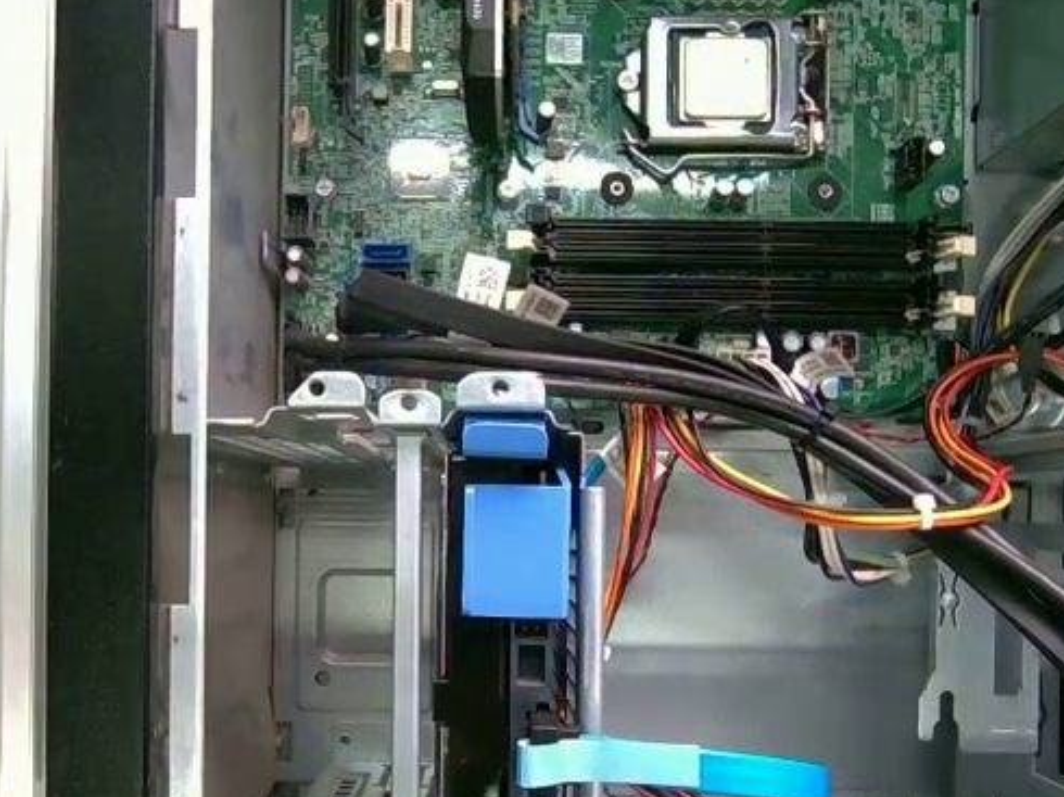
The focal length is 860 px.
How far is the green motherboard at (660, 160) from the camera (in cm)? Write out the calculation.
Actual span ≈ 24.7 cm
Endpoints: (285, 160), (963, 160)
Span in the image = 963 - 285 = 678 px
Distance = focal length · actual span / span in the image = 860 · 24.7 / 678 = 31.3 cm
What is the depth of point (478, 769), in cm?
17.4
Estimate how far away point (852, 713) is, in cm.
32.6
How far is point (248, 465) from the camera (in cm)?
28.0
